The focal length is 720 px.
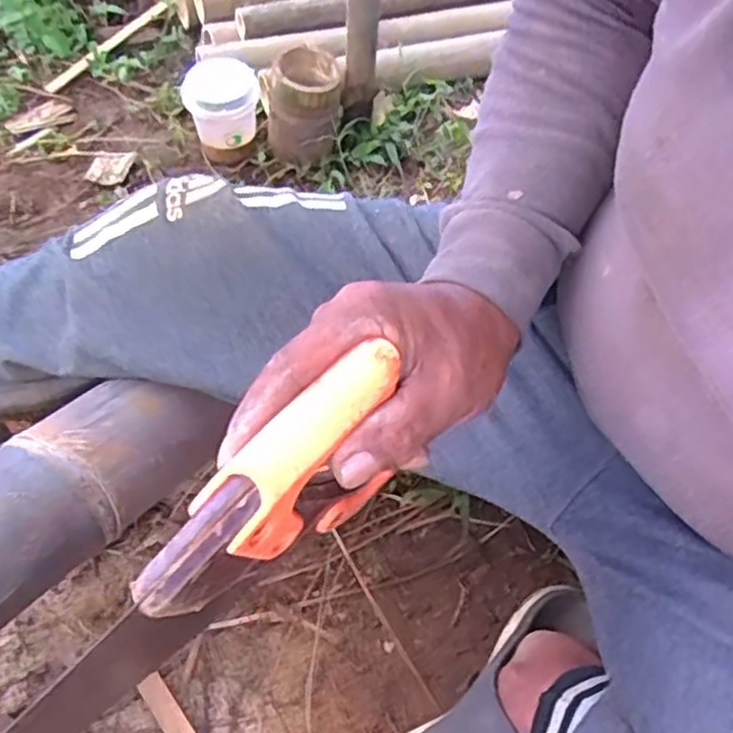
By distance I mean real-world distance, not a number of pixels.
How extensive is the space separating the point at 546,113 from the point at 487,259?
0.09 m

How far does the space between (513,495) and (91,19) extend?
3.210ft

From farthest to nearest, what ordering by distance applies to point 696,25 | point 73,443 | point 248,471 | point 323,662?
point 323,662
point 73,443
point 248,471
point 696,25

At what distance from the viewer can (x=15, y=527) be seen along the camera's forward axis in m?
0.44

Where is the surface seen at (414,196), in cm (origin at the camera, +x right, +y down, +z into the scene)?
(5.8, -20.9, 89.4)

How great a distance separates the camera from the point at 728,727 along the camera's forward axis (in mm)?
284

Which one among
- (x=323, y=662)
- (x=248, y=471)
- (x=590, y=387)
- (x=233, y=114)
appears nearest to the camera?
(x=248, y=471)

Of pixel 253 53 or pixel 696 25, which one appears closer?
pixel 696 25

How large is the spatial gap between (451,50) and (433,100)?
8.6cm

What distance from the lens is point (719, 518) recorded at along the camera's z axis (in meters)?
0.30

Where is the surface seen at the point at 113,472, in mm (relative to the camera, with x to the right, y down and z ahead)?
(-172, 73, 480)

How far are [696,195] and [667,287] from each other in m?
0.04

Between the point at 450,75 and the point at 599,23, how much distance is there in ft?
2.25

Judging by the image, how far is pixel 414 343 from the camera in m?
0.30

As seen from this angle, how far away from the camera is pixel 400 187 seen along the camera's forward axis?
89.7cm

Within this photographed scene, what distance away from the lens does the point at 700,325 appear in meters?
0.26

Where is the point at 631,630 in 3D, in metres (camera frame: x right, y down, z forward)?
(0.132, 0.132, 0.356)

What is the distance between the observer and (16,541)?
1.431ft

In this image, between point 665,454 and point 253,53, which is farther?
point 253,53

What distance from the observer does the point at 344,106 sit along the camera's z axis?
904mm

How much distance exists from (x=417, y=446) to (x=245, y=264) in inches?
9.54

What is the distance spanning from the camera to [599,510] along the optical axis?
38.6 cm
